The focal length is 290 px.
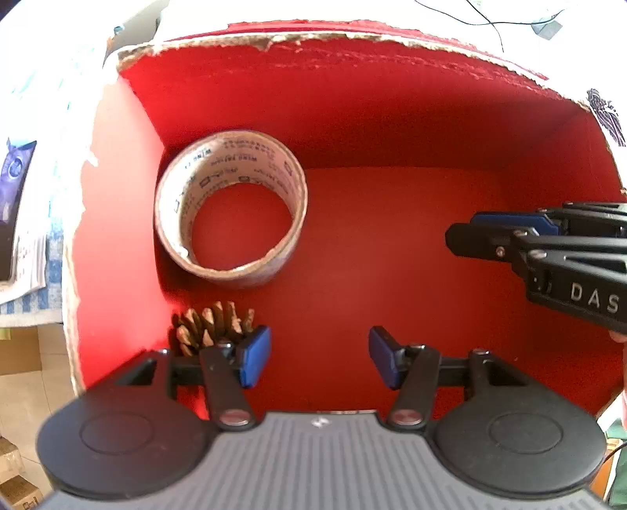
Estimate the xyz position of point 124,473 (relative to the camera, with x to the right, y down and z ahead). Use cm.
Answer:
(-3.7, 4.0, 3.4)

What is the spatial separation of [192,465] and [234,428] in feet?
0.047

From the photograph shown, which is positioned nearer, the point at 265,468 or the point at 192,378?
the point at 265,468

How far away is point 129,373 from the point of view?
72 millimetres

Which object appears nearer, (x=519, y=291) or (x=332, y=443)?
(x=332, y=443)

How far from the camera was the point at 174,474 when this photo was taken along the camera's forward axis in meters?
0.038

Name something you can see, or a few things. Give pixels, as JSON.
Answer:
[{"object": "box", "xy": [118, 243]}]

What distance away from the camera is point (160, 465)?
0.039m

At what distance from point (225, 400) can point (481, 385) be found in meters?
0.071

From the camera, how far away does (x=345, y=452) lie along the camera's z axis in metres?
0.048

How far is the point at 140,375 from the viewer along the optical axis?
75 mm

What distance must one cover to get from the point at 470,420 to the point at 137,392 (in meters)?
0.083

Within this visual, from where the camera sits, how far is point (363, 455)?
0.157 feet

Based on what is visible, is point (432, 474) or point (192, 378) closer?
point (432, 474)

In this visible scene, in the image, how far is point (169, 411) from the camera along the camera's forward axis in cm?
5.5

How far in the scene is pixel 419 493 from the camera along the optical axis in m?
0.037

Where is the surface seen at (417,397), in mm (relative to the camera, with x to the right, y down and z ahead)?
(25, 36, 68)
